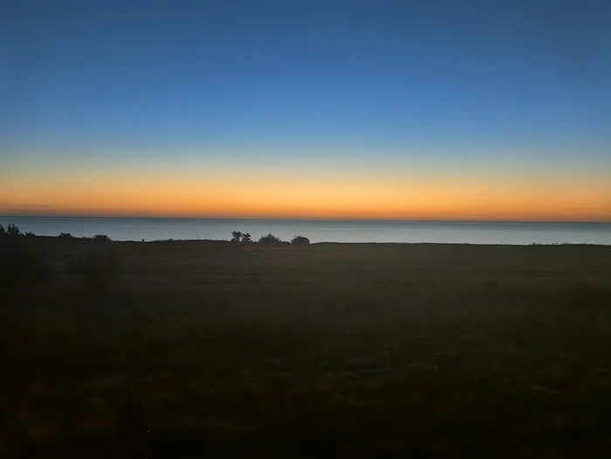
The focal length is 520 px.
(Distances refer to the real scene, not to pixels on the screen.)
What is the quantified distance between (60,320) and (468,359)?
38.5ft

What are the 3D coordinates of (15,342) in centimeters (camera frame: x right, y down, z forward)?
(-726, 281, 1311)

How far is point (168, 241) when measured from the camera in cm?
5891

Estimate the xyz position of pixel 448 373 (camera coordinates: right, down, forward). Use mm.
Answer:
(2951, 2978, 10844)

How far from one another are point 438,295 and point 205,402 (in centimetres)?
1431

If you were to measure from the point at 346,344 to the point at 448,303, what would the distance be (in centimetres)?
755

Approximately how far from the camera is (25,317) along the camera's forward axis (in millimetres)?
16078

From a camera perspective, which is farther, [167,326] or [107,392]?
[167,326]

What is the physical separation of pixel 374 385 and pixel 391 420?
5.85 feet

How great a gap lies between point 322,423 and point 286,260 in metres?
32.6

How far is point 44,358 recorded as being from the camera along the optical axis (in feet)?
39.2

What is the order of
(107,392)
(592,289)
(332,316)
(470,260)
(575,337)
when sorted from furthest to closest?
(470,260) > (592,289) > (332,316) > (575,337) > (107,392)

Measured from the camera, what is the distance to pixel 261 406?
8.91m

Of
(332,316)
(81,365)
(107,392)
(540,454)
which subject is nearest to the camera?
(540,454)

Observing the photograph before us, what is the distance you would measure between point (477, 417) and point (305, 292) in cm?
1427

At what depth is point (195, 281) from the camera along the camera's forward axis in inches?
1045

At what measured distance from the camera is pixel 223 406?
8914mm

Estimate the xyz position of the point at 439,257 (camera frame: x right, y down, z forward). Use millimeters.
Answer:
(11401, 2377, 44625)

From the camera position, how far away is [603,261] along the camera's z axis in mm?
41062

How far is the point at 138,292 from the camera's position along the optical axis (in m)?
22.2

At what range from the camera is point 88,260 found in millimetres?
24625

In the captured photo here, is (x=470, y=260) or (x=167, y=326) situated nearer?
(x=167, y=326)
